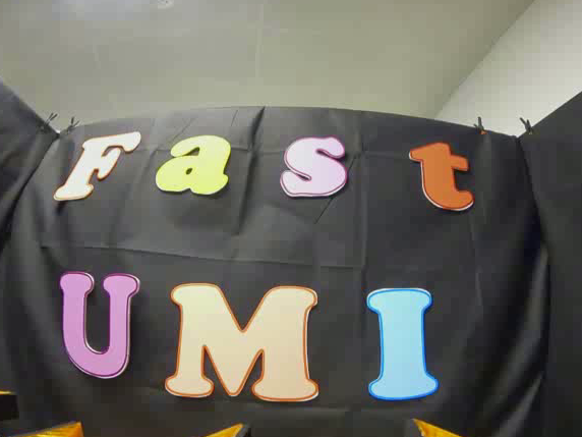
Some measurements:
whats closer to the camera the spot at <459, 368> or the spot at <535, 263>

The spot at <459, 368>

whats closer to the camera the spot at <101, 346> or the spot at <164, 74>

The spot at <101, 346>

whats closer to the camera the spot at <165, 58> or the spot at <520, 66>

The spot at <520, 66>

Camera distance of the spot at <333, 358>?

28.4 inches

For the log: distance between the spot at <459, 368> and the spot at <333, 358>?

13.4 inches

